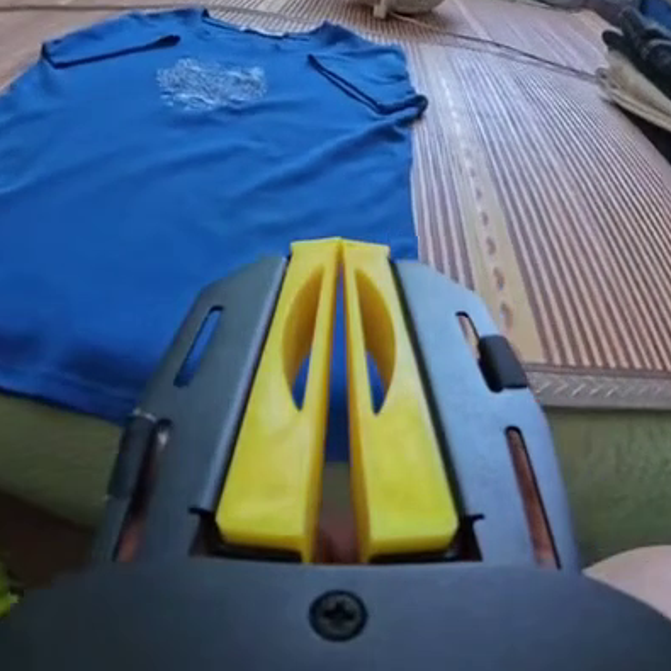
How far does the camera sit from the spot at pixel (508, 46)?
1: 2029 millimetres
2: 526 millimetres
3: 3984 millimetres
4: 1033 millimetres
4
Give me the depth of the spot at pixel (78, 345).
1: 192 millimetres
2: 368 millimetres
2
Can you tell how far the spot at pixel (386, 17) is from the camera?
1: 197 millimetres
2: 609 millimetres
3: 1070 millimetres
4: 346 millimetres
3
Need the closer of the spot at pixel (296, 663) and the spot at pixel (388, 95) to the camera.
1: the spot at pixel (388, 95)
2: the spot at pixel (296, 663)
2
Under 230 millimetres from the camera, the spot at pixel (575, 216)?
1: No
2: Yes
1
